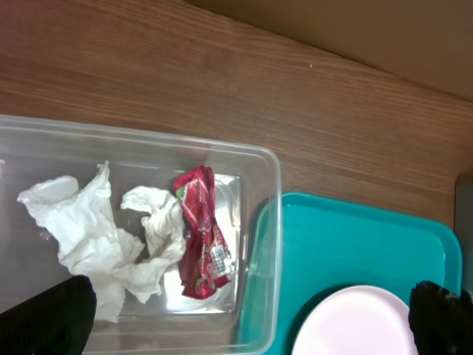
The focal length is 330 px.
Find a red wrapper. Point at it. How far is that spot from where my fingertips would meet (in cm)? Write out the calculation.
Where the fingertips would meet: pixel (251, 294), depth ≈ 9.5 cm
Red wrapper: pixel (206, 262), depth ≈ 34.4 cm
Ahead = object depth - fingertip depth = 34.4 - 9.5 = 24.9 cm
Right of the fingertips ≈ -4.9 cm
Down from the fingertips ≈ 5.5 cm
Total distance = √(ahead² + right² + down²) = √(24.9² + (-4.9)² + 5.5²) = 26.0 cm
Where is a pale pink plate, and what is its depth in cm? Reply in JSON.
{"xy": [356, 325], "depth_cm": 41.6}
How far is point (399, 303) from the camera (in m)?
0.425
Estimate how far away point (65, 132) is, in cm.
27.5
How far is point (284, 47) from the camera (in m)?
0.459
